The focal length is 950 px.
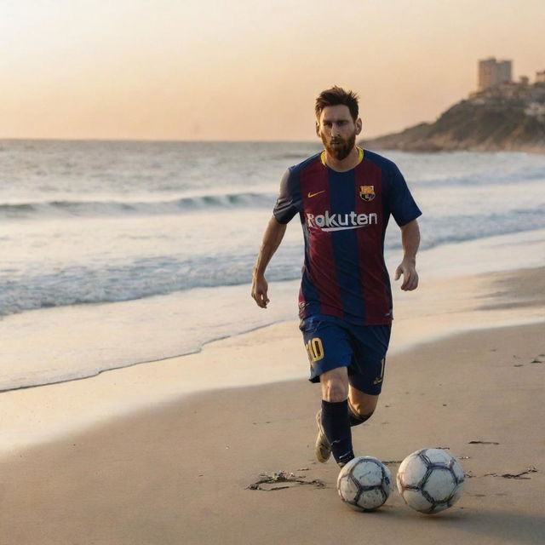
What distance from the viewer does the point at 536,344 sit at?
7.61 m

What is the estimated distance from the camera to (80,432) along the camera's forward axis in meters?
5.70

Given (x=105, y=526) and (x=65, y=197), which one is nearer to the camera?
(x=105, y=526)

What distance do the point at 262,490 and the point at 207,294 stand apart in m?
6.99

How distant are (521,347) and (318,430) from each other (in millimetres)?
2655

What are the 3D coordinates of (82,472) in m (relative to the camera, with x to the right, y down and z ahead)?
(-0.99, 1.04, 4.93)

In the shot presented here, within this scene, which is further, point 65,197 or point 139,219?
point 65,197

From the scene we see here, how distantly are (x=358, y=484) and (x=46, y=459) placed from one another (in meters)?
1.92

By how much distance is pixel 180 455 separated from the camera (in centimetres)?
522

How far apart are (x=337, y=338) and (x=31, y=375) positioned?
3554 mm

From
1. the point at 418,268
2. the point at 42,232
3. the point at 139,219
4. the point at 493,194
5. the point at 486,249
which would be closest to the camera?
the point at 418,268

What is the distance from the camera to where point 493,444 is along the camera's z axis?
5055mm

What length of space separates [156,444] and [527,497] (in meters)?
2.18

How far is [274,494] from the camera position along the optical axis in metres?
4.45

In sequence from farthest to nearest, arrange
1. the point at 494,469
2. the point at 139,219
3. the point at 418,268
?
the point at 139,219, the point at 418,268, the point at 494,469

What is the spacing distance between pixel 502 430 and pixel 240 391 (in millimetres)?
2001

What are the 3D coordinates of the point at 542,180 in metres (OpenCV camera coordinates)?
(11.72, -3.97, 41.03)

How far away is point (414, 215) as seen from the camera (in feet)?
14.8

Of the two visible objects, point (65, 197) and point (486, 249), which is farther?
point (65, 197)

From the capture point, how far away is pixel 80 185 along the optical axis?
41344 millimetres

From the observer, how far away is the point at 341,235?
14.6ft

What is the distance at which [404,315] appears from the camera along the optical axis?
959 cm

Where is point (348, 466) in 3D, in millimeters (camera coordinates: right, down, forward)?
(341, 866, 4230)
